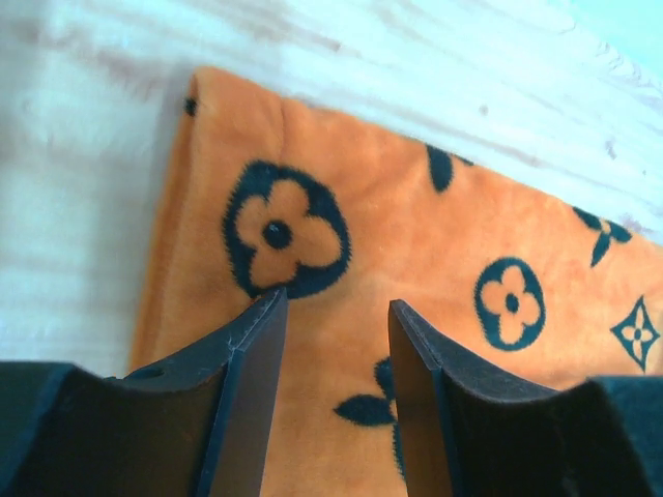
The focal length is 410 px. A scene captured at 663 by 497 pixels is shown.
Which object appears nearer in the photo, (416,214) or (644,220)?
(416,214)

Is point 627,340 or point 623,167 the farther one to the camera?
point 623,167

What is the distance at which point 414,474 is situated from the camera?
94mm

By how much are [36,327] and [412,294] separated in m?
0.140

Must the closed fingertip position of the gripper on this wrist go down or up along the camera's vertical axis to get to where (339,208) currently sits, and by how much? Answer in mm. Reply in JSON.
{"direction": "up", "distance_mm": 36}

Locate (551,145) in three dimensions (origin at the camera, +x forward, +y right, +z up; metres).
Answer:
(0.276, 0.147, 0.073)

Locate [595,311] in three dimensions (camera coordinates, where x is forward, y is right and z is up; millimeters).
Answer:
(265, 170, -39)

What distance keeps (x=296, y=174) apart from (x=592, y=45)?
29.3cm

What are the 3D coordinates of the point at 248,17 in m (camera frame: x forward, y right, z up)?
(0.168, -0.038, 0.098)

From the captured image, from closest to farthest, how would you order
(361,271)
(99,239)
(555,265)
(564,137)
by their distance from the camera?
(99,239), (361,271), (555,265), (564,137)

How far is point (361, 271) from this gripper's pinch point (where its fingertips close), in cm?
2.1

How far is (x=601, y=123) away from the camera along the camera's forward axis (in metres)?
0.311

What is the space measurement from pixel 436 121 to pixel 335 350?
0.138 metres

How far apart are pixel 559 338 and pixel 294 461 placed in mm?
181

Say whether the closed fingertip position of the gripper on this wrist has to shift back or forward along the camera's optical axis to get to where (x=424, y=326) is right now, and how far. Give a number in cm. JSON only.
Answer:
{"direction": "back", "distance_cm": 3.9}

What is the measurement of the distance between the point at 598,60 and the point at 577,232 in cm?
16.1

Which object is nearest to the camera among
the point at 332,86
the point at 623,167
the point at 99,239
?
the point at 99,239

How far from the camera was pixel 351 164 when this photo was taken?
0.537ft

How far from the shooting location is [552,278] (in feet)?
0.788

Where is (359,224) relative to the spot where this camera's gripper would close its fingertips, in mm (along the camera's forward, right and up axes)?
(16, 10, 30)

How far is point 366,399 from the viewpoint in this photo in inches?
6.42

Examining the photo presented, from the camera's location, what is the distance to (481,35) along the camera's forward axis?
24.2cm

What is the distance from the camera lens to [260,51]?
170 mm

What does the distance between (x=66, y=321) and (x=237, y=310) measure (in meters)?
0.056

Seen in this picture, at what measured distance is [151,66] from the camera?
148 millimetres

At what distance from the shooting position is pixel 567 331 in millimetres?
247

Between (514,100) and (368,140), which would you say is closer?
(368,140)
